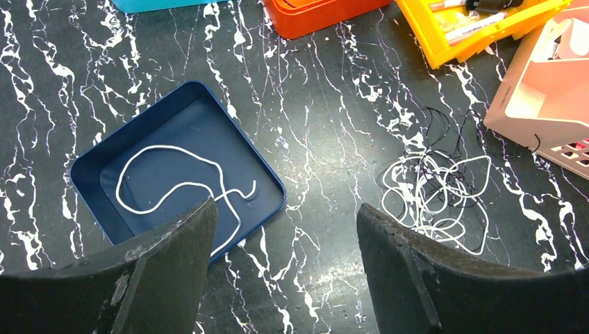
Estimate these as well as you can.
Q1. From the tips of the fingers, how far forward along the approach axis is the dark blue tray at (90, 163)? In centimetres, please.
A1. 15.0

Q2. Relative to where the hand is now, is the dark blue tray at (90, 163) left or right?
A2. left

